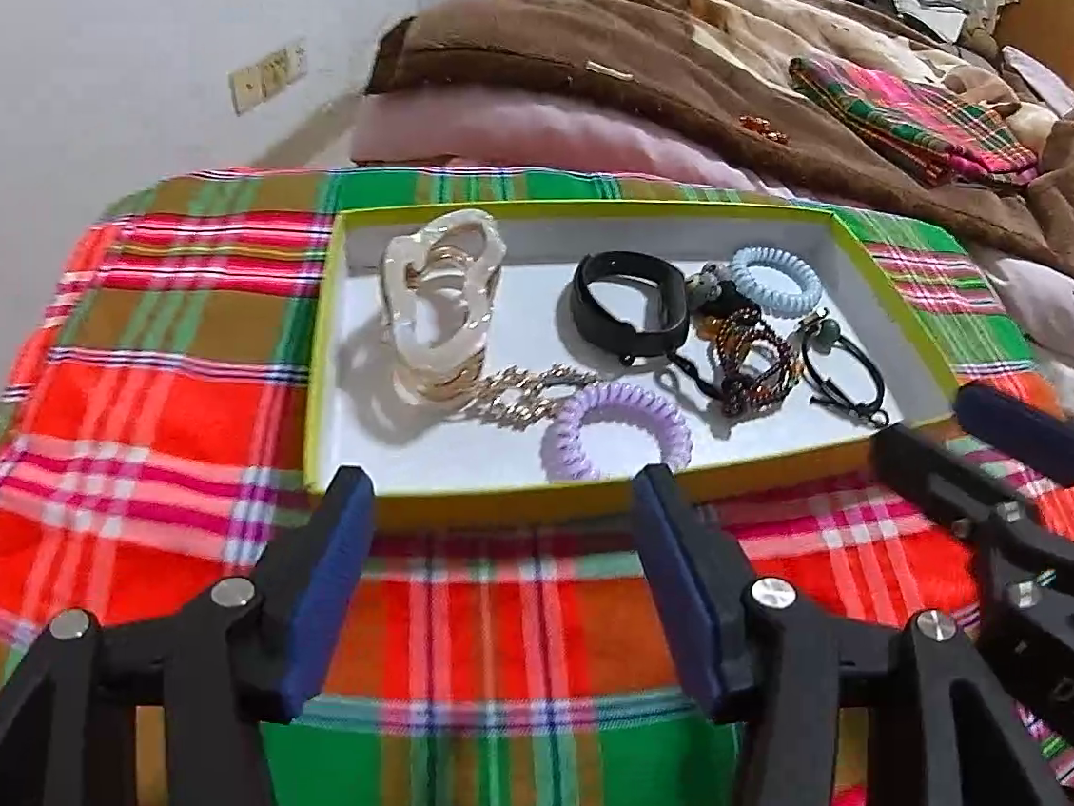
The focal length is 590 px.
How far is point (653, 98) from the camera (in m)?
0.460
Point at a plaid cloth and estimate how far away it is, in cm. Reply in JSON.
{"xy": [505, 739], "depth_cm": 14.5}
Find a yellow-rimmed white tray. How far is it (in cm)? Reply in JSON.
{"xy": [441, 469], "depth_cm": 21.1}
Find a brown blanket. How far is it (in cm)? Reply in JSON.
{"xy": [674, 35], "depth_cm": 60.1}
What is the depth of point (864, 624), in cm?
6.8
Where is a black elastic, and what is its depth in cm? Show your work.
Pixel: (595, 323)
Edge pixels: (571, 313), (686, 299)
Apparent span = sqrt((686 - 571)**2 + (313 - 299)**2) = 116 px
Physical span ~ 5.4 cm
Depth = focal length * physical span / apparent span = 590 * 5.4 / 116 = 27.5 cm
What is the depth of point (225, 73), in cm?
97.9
